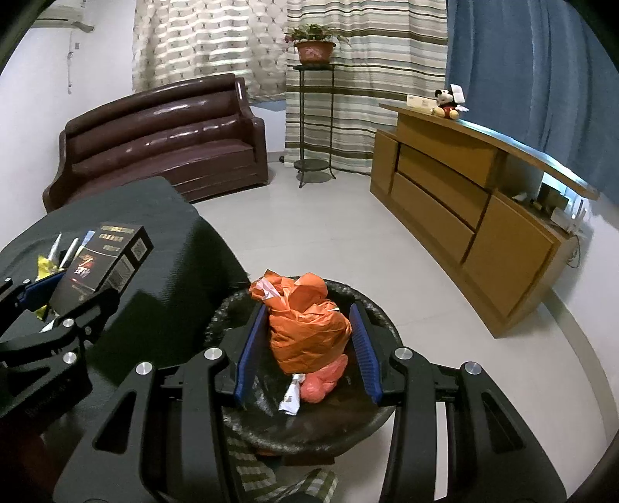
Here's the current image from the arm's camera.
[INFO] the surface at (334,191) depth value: 6 feet
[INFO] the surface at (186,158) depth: 5 feet
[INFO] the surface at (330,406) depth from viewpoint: 1 foot
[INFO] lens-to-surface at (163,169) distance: 5 feet
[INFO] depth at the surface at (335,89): 5 feet
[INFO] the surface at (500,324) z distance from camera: 2 feet
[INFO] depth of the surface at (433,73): 4 feet
